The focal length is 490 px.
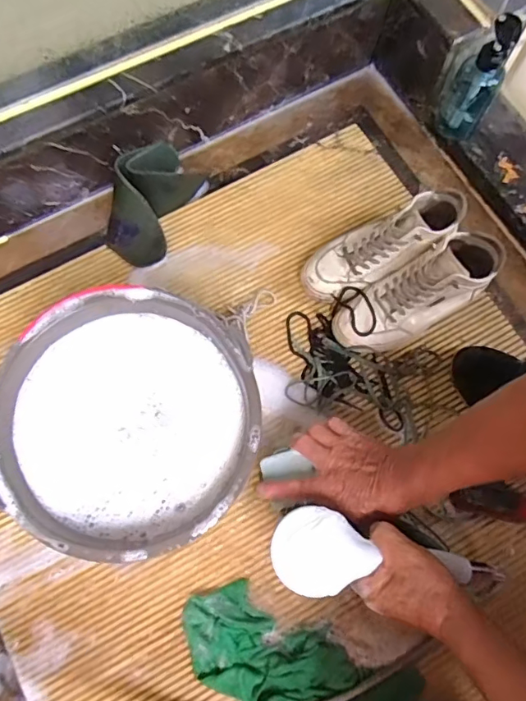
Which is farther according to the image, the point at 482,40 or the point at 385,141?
the point at 385,141

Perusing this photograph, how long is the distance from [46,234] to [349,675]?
2.516 feet

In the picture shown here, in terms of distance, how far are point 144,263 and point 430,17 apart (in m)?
0.554

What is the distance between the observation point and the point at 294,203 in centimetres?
80.4

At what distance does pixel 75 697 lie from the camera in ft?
1.920

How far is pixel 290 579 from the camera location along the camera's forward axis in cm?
49.5

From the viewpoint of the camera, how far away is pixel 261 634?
597 mm

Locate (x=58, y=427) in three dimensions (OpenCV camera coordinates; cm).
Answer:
(-23.1, 8.7, 54.5)

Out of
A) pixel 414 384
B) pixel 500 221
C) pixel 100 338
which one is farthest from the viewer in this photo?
pixel 500 221

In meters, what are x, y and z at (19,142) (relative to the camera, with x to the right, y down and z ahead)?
(-0.332, -0.282, 0.667)

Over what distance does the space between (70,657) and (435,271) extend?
689 mm

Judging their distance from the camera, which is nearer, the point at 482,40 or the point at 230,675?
the point at 230,675

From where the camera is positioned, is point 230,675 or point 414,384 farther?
point 414,384

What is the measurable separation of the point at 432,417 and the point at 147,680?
51.0 centimetres

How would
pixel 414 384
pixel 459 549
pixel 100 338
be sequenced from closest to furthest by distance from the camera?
pixel 100 338
pixel 459 549
pixel 414 384

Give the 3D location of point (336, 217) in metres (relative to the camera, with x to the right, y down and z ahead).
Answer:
(0.117, -0.213, 0.800)

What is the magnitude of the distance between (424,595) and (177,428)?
298 mm

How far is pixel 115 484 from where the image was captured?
524 mm

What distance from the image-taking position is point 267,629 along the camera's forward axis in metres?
0.600

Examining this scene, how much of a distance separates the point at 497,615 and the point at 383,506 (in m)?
0.254

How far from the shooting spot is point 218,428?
21.33 inches

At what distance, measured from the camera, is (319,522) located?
508 millimetres

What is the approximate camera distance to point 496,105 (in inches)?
33.62
